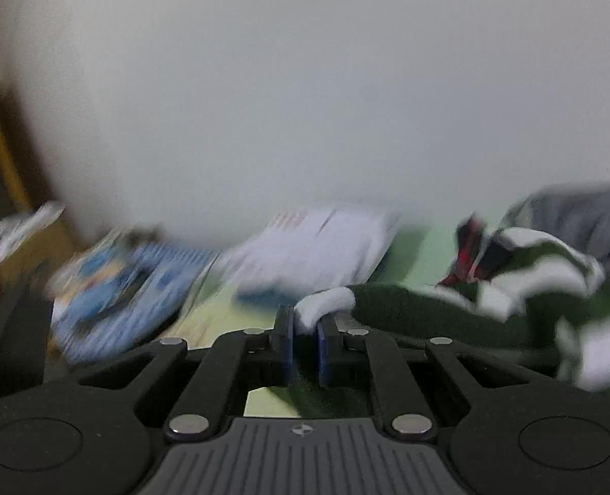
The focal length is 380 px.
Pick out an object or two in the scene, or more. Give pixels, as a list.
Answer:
- green sweater (431, 312)

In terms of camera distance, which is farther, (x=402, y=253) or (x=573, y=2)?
(x=402, y=253)

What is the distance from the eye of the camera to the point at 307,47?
22.58 inches

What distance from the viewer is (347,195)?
0.708 metres

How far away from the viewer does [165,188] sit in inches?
42.20

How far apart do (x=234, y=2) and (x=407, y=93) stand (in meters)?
0.371

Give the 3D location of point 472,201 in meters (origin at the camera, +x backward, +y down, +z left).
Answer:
(-0.561, -0.070, -0.268)

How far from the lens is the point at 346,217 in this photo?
1.925ft

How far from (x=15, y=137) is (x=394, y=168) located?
8.072 feet

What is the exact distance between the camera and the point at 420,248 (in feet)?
1.894

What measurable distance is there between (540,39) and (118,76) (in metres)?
1.033

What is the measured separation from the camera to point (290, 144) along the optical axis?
71.7 centimetres

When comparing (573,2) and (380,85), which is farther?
(380,85)

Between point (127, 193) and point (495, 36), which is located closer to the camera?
point (495, 36)

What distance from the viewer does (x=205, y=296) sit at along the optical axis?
69.2cm

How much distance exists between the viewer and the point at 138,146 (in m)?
1.047

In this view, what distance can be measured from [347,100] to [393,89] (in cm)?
8.7

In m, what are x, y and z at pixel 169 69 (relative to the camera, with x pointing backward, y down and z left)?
(-0.786, -0.417, 0.322)
